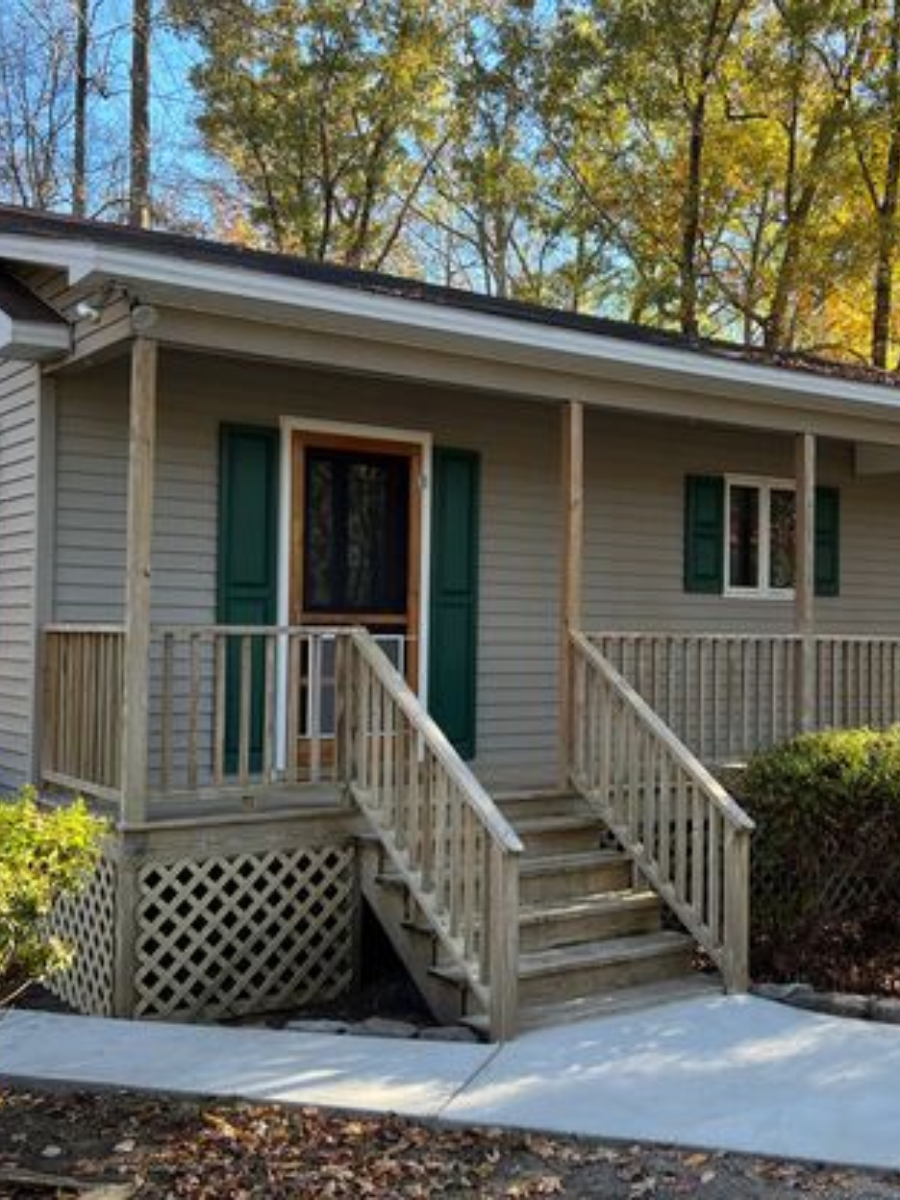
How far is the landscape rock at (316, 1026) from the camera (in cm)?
546.9
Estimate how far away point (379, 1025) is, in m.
5.352
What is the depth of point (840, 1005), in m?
5.645
